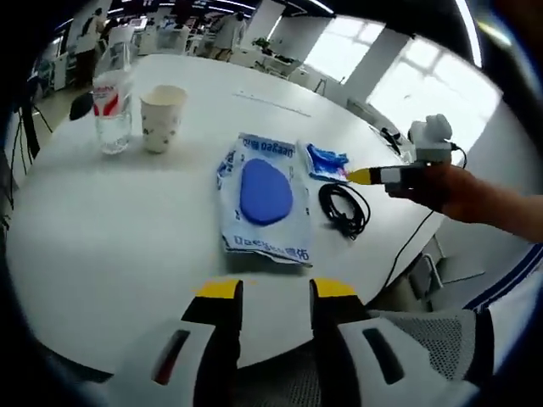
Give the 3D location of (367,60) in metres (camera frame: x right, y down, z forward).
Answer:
(1.698, -2.638, 2.215)

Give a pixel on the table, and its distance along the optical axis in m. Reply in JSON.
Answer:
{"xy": [127, 237], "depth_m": 0.127}

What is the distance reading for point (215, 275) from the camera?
0.152 m

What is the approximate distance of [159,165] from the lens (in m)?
0.194

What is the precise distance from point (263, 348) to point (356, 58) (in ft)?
13.606

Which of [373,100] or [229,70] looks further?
[373,100]

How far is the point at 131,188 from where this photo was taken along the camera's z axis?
0.157 meters

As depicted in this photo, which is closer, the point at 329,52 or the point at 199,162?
the point at 199,162

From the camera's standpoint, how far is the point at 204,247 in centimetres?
16.4

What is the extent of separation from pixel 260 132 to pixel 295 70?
336.0 cm

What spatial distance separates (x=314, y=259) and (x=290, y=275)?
44 millimetres

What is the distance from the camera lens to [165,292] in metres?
0.119

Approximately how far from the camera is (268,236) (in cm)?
20.0

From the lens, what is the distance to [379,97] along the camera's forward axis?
2.255 m

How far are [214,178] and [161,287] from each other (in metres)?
0.149

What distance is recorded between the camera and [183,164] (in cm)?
21.4

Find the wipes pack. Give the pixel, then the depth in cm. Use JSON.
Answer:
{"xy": [264, 199], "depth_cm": 22.7}

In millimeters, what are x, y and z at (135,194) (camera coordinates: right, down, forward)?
(-160, -8, 156)
